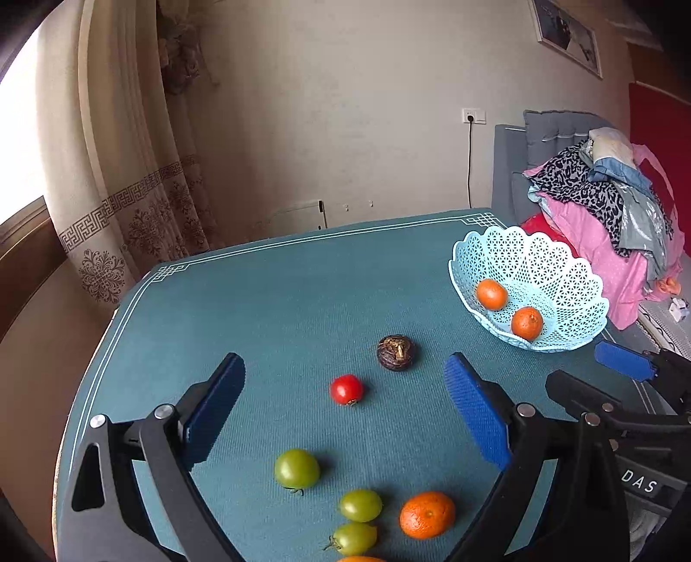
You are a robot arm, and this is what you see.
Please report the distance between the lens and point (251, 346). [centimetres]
29.4 cm
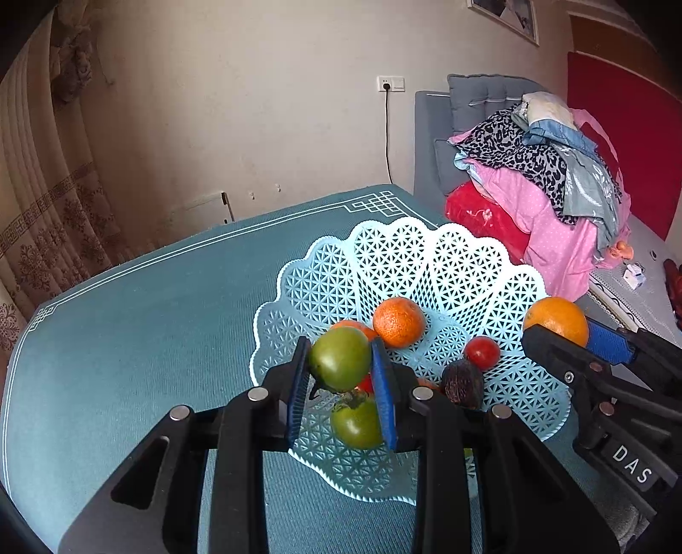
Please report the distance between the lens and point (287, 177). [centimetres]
126.8 cm
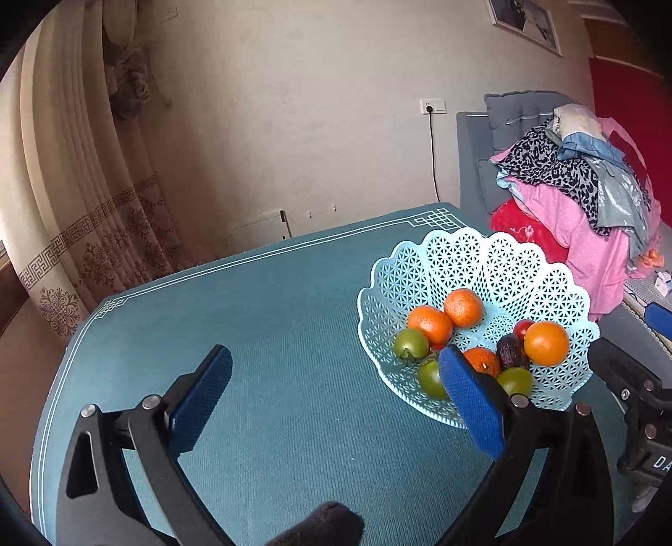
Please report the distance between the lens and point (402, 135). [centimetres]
125.4 cm
